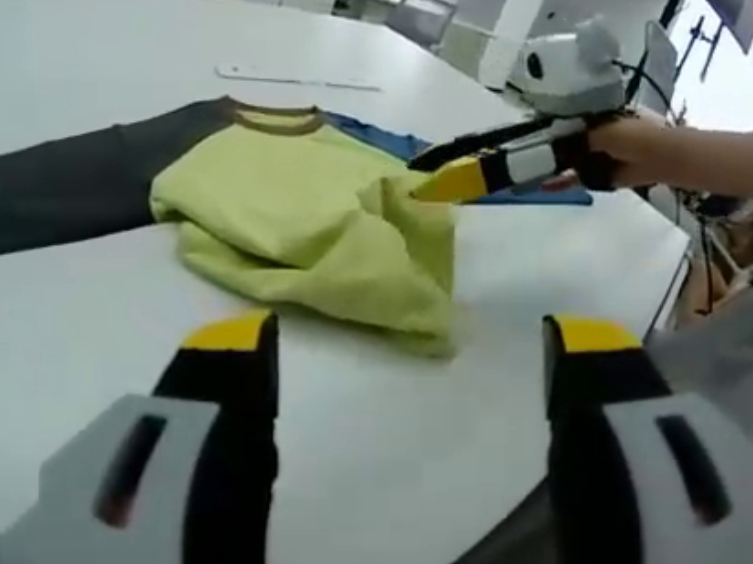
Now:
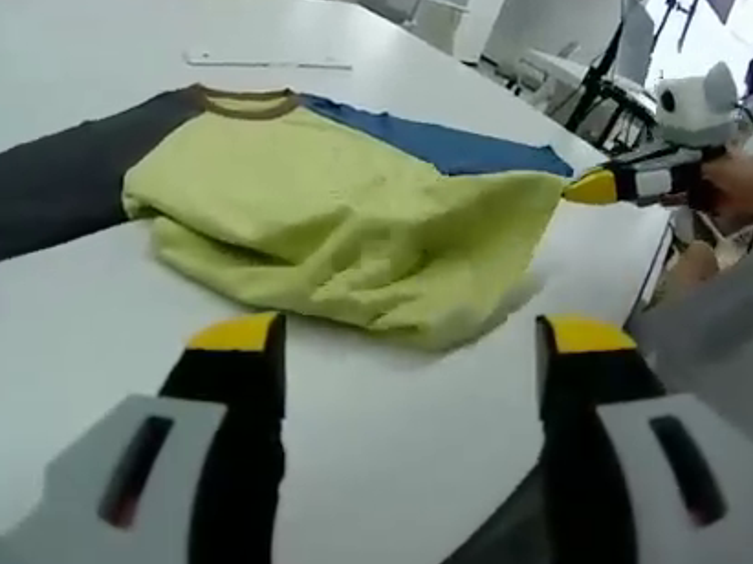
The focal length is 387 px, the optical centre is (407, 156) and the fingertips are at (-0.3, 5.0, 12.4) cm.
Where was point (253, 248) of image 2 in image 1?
[277, 260]
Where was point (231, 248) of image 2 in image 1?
[256, 258]
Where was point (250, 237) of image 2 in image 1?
[274, 250]
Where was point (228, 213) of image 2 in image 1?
[253, 224]
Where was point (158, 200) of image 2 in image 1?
[185, 206]
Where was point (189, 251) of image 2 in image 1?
[214, 257]
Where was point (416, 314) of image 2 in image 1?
[431, 323]
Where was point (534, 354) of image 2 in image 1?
[541, 354]
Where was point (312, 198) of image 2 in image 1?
[334, 214]
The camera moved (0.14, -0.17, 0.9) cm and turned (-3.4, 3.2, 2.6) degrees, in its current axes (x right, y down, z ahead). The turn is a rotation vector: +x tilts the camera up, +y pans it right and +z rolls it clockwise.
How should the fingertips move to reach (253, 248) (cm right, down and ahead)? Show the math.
Same point in image 1: (277, 260)
Lens distortion: small
Corrected for the turn = (277, 260) rotated by (3.4, -3.2, -2.6) degrees = (259, 244)
Disparity in x = 259 - 253 = 6 px, too small to triangulate
Depth ≈ 23.0 cm
Right of the camera ≈ -9.9 cm
Down from the camera ≈ 5.9 cm
Offset = (right, down, depth) - fingertips = (-9.9, 5.9, 23.0) - (-0.3, 5.0, 12.4) = (-9.6, 0.9, 10.6) cm
Would the fingertips close on that exact spot? no
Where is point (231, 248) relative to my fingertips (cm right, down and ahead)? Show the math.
Same point in image 1: (256, 258)
Lens distortion: too large to triangulate
Depth ≈ 23.3 cm
Right of the camera ≈ -11.7 cm
Down from the camera ≈ 6.1 cm
Offset = (right, down, depth) - fingertips = (-11.7, 6.1, 23.3) - (-0.3, 5.0, 12.4) = (-11.4, 1.1, 10.9) cm
Would the fingertips close on that exact spot? no
